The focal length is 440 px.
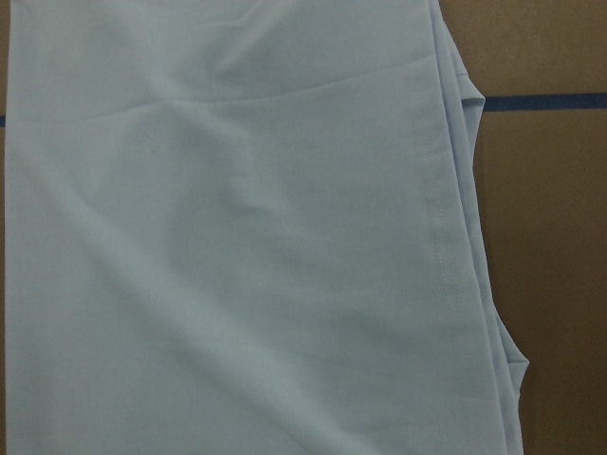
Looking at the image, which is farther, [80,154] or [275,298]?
[80,154]

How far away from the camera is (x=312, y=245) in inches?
11.20

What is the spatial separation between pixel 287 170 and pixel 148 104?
121 millimetres

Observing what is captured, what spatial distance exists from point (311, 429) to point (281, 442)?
21mm

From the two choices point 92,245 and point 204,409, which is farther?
point 92,245

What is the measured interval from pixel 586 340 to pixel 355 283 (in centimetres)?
13.5

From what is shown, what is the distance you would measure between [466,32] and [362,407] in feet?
0.81

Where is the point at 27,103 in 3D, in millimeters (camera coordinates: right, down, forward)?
(-220, -98, 348)

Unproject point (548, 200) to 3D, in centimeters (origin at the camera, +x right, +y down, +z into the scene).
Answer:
(14.7, -1.5, 26.4)

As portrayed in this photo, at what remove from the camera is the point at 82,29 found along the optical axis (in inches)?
13.78

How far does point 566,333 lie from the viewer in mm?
252

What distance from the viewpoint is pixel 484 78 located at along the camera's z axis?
281 millimetres

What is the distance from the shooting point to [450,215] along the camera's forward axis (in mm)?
272

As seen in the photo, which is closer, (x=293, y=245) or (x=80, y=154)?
(x=293, y=245)

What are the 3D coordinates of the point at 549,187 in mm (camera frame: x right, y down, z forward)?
(148, -23, 264)

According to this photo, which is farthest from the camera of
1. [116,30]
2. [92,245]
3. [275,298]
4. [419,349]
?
[116,30]

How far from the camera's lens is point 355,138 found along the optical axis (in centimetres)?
29.1

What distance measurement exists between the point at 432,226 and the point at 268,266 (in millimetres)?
109

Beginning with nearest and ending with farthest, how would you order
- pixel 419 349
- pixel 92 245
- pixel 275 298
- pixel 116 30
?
pixel 419 349 → pixel 275 298 → pixel 92 245 → pixel 116 30

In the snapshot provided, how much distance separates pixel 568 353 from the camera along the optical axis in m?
0.25

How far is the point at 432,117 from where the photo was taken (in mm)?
281

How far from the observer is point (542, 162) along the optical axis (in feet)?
0.88

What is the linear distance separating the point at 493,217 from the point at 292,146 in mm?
136
